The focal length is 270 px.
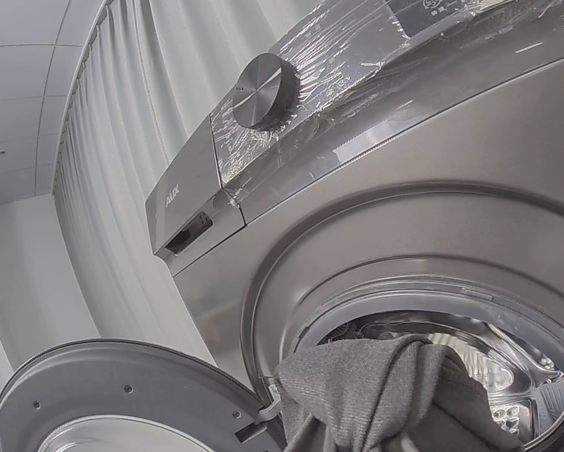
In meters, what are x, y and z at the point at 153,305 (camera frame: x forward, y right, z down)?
(1.777, -0.879, 0.511)

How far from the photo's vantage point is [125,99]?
1.528 m

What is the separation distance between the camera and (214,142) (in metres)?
0.276

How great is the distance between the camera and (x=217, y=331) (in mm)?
364

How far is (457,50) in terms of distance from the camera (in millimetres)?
122

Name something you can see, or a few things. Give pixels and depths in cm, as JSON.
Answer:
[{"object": "drum", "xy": [515, 382], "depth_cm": 35.4}, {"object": "garment", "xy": [377, 386], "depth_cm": 5.7}]

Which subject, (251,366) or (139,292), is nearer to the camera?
(251,366)

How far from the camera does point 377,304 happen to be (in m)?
0.196

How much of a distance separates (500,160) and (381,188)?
0.077m

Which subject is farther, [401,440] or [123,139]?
[123,139]

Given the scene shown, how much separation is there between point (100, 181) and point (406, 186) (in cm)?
249.9

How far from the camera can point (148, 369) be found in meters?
0.287

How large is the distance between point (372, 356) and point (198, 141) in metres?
0.290

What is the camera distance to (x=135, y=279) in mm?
1920

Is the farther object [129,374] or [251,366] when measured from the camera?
[251,366]

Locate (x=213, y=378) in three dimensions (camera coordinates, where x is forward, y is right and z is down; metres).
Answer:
(0.306, -0.090, 0.181)

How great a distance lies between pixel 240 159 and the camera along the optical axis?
9.61 inches

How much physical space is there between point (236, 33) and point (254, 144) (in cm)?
94.3
